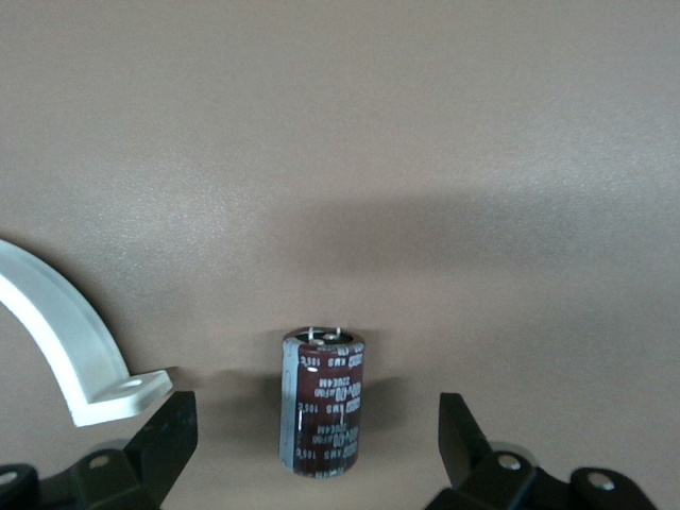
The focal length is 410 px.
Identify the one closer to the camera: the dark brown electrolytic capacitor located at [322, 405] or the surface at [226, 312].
The dark brown electrolytic capacitor located at [322, 405].
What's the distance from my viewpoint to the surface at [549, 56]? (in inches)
6.3 inches.
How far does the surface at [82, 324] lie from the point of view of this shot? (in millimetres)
153 millimetres.
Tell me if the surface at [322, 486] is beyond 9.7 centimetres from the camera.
Yes.
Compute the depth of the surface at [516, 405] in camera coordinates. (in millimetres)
170 millimetres.
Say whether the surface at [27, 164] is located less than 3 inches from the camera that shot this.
No.
